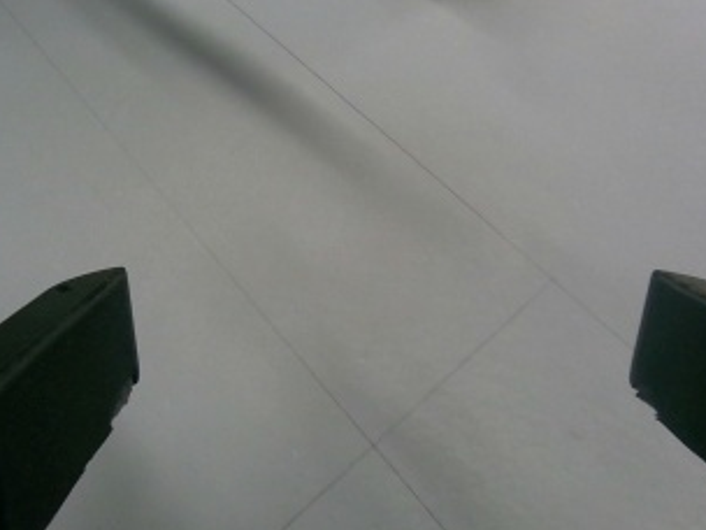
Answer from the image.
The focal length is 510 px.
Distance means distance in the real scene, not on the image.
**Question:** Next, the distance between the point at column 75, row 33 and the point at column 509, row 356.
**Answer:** 0.255m.

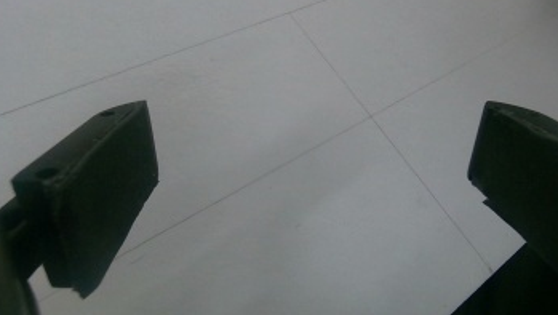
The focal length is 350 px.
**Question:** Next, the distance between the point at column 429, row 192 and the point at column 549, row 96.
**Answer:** 0.135m.

